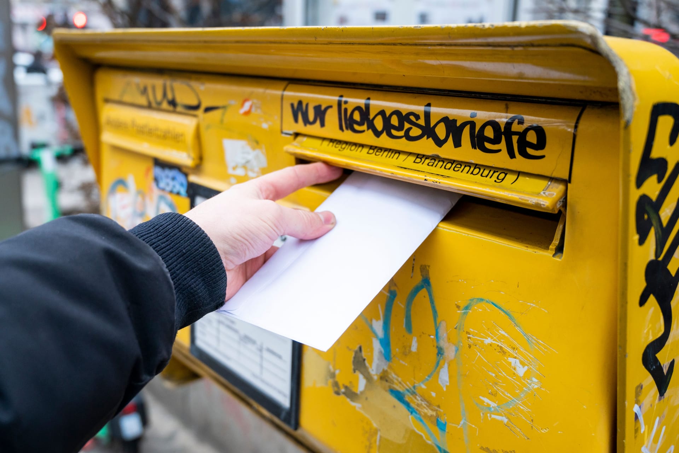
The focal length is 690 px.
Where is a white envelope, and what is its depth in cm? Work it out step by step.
Location: (341, 259)
Edge pixels: (255, 325), (433, 188)
Apparent span = √((433 - 255)² + (325 - 188)²) = 225 px
Actual span ≈ 16.0 cm
Depth = focal length × actual span / apparent span = 690 × 16.0 / 225 = 49.1 cm
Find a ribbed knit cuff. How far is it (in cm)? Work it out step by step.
Location: (186, 264)
Edge pixels: (162, 214), (210, 311)
Apparent span = √((210 - 162)² + (311 - 214)²) = 108 px
Actual span ≈ 7.5 cm
Depth = focal length × actual span / apparent span = 690 × 7.5 / 108 = 47.9 cm
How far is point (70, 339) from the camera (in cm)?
39.3
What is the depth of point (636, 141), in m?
0.366
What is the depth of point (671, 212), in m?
0.410
